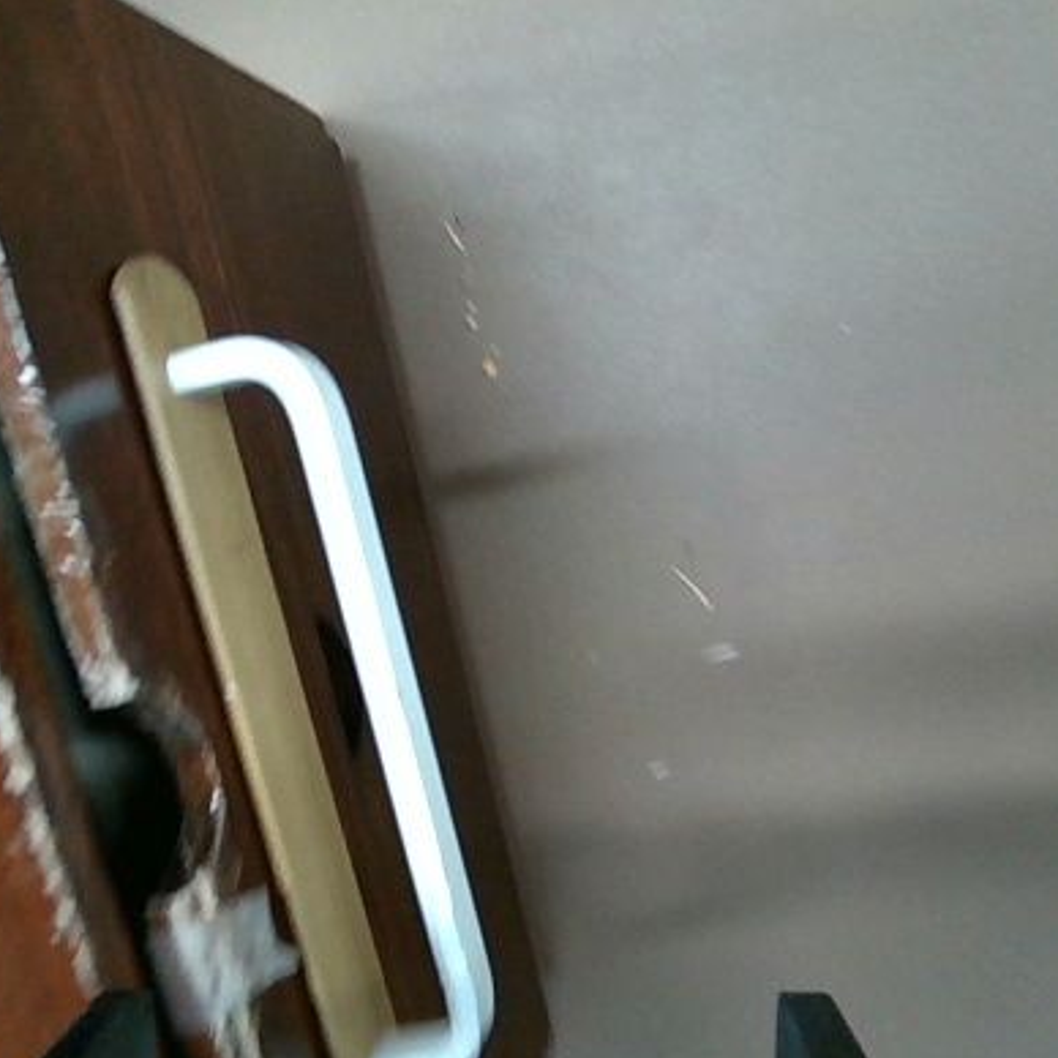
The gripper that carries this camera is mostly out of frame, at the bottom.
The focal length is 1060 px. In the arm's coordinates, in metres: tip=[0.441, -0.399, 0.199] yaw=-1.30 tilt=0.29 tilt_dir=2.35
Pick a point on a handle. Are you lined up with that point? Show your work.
Handle: pixel (377, 688)
Going straight down, the gripper lands at: (659, 658)
Error right in the image ≈ -0.036 m
Error up in the image ≈ 0.036 m, ignoring height (the point only appears below the landing spot because of the viewpoint)
Image right, in the arm's axes = (cos(yaw), sin(yaw)) = (cos(-1.30), sin(-1.30)) = (0.267, -0.964)
Image up, in the arm's axes = (-sin(yaw), cos(yaw)) = (0.964, 0.267)
Move = error right · image right + error up · image up = -0.036 · (0.267, -0.964) + 0.036 · (0.964, 0.267) = (0.025, 0.044) m
New position = tip + move = (0.441, -0.399) + (0.025, 0.044) = (0.466, -0.355) m
Length of the move = √(0.025² + 0.044²) = 0.051 m
Lined up (within 0.02 m)? 0.051 ≥ 0.02, so no
